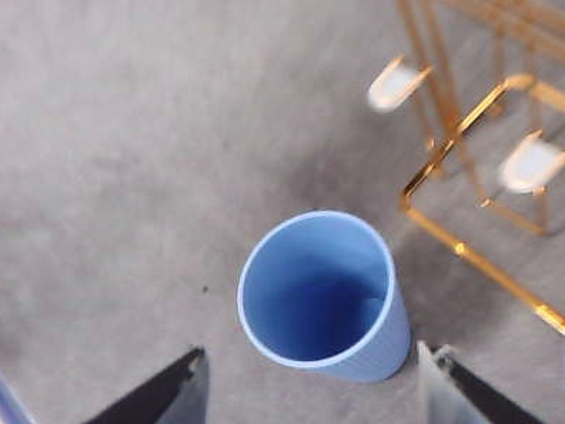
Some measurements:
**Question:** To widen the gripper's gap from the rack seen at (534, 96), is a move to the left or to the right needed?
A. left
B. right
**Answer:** A

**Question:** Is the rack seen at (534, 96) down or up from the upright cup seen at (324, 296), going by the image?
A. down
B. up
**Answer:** B

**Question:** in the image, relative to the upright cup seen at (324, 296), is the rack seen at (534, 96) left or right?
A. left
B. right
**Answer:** B

